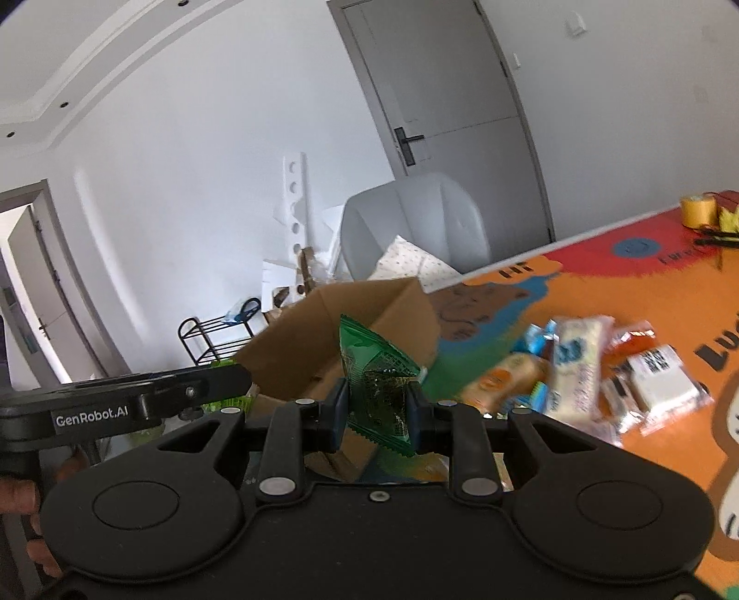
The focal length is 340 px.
Distance of pixel (230, 247) relative to pixel (412, 15)?
A: 1.83 meters B: 1.30 meters
A

Compute the norm of the vector from pixel (504, 291) to pixel (502, 175).
A: 0.77 meters B: 8.00 meters C: 3.66 meters D: 1.68 meters
D

Does pixel (504, 291) lie farther from the camera than pixel (230, 247)?
A: No B: Yes
A

Pixel (412, 15) vs pixel (556, 33): is the first one farther from the camera?
A: Yes B: No
A

How far away from the viewer does pixel (502, 175) sit?
A: 1.88 meters B: 3.47 meters
A

Between pixel (231, 111) and pixel (204, 251), which is further from where the shot was taken?
A: pixel (204, 251) B: pixel (231, 111)
A

Say how far pixel (204, 251) is from pixel (231, 111).
A: 1.92 meters B: 0.91 meters
B

